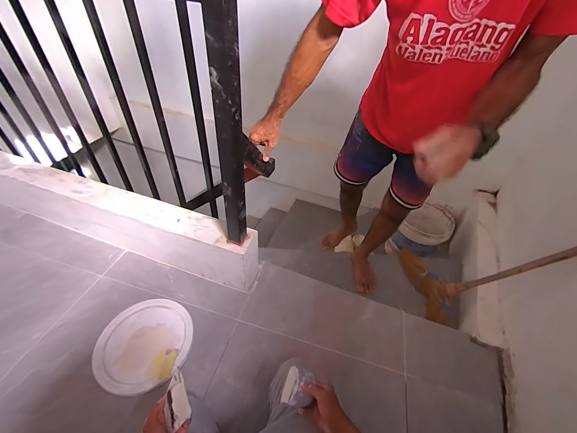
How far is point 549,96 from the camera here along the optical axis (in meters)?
1.228

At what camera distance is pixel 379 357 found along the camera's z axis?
88.4 centimetres

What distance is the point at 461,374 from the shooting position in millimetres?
841

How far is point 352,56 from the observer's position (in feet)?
5.003

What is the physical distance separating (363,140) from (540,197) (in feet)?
2.885

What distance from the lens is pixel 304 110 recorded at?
5.964 feet

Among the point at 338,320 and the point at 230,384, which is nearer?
the point at 230,384

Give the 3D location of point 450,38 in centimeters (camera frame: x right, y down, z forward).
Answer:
(33.2, -36.5, 53.9)

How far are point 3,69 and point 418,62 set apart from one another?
1529 mm

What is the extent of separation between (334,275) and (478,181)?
3.738ft

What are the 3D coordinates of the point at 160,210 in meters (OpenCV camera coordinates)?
(-0.490, -0.023, 1.005)

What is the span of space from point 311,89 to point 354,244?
1.040 metres

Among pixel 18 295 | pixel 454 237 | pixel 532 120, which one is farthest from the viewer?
pixel 454 237

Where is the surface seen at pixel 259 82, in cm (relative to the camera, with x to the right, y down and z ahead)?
(-18.1, -84.0, 164.1)

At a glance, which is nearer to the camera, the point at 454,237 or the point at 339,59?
the point at 339,59

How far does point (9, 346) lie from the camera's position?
0.850 meters

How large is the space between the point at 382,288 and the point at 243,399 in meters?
0.939

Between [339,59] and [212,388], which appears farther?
[339,59]

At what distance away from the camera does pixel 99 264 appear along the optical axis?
111.0 centimetres

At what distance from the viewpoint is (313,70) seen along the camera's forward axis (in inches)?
26.97

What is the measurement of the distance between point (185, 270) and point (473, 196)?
1.732 metres

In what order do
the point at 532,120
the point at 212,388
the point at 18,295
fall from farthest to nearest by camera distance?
the point at 532,120, the point at 18,295, the point at 212,388

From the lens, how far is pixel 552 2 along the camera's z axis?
1.577ft
